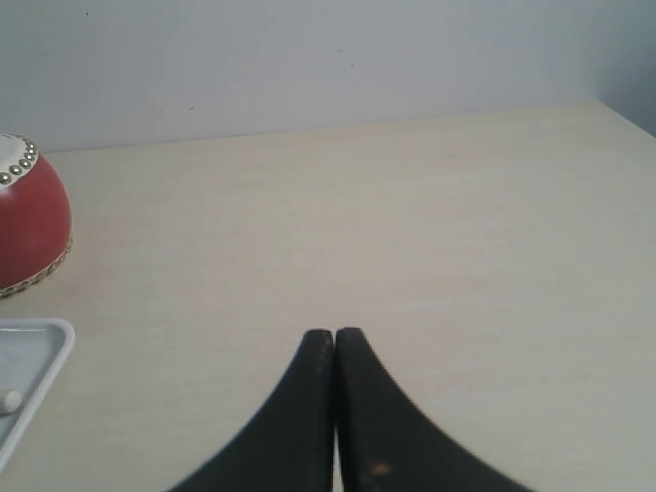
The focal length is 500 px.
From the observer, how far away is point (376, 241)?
46.7cm

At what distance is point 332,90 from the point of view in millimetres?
671

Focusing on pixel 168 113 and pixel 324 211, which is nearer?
pixel 324 211

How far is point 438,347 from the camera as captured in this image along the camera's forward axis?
35.8cm

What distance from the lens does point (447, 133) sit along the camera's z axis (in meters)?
0.659

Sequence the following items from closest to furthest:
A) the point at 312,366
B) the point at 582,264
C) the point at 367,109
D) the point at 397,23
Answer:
the point at 312,366, the point at 582,264, the point at 397,23, the point at 367,109

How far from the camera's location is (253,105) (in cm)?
67.5

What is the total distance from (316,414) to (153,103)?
2.136 feet

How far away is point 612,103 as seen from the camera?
717 mm

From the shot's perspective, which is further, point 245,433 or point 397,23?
point 397,23

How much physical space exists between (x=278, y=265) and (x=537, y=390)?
0.736 feet

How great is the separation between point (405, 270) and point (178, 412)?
0.210 meters

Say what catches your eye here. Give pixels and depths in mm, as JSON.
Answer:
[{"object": "drum", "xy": [30, 219], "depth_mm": 418}]

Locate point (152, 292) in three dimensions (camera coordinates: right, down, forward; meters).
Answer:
(-0.145, 0.056, 0.423)

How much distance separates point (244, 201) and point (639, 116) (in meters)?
0.585

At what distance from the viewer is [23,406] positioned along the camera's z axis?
0.332m

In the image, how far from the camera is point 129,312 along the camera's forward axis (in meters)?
0.405

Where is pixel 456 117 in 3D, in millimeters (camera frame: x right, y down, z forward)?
(180, -150, 702)
